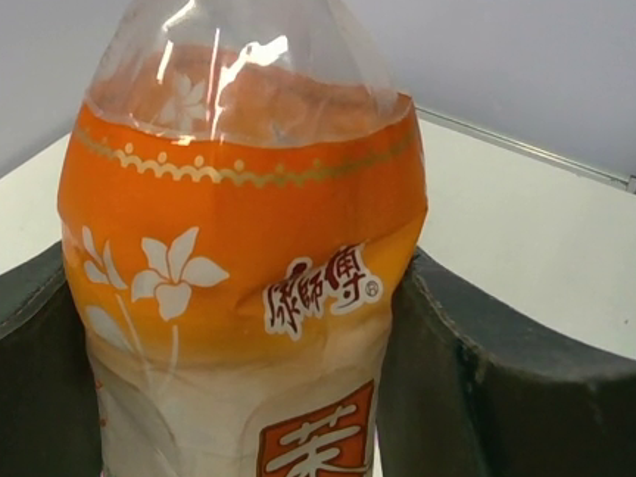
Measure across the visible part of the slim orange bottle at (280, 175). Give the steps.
True span ≈ 5.5 cm
Edges: (62, 175), (423, 175)
Apparent span = 423 - 62 = 361 px
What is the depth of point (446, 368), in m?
0.073
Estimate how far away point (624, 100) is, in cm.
76.5
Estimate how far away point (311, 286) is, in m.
0.088
